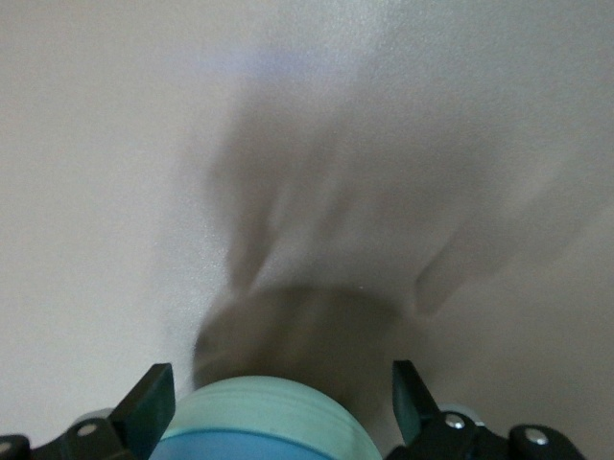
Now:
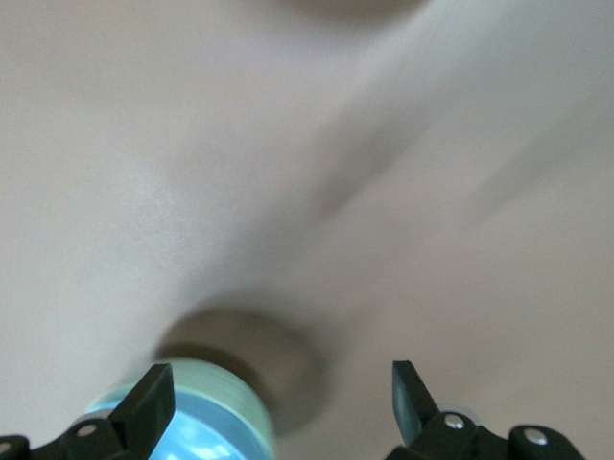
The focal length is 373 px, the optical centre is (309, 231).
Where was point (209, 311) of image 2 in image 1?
[235, 305]
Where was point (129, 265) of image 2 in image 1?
[112, 274]
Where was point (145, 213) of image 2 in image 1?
[98, 190]
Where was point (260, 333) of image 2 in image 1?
[316, 315]
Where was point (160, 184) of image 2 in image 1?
[98, 138]
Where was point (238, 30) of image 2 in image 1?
out of view
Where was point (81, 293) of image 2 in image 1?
[74, 332]
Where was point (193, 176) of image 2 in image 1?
[133, 107]
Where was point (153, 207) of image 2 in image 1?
[103, 178]
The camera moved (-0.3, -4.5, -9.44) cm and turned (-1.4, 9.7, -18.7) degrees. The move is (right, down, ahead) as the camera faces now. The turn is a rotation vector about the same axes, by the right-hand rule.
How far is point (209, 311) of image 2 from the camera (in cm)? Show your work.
Same point in image 1: (235, 305)
Lens distortion: small
Corrected for the turn = (235, 305) rotated by (1.4, -9.7, 18.7) degrees = (148, 260)
Disparity in x = 148 - 209 = -61 px
Pixels from centre = 148 - 309 = -161 px
Depth = (focal length * move right - pixels from centre * move ahead) / disparity = (373 * (-0.3) - (-161) * (-9.44)) / (-61) = (-111.9 - 1519.84) / (-61) = -1631.74 / (-61) = 26.7 cm
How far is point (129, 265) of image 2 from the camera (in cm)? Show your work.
Same point in image 1: (112, 274)
Lens distortion: small
Corrected for the turn = (112, 274) rotated by (1.4, -9.7, 18.7) degrees = (21, 185)
Disparity in x = 21 - 129 = -108 px
Pixels from centre = 21 - 309 = -288 px
Depth = (focal length * move right - pixels from centre * move ahead) / disparity = (373 * (-0.3) - (-288) * (-9.44)) / (-108) = (-111.9 - 2718.72) / (-108) = -2830.62 / (-108) = 26.2 cm
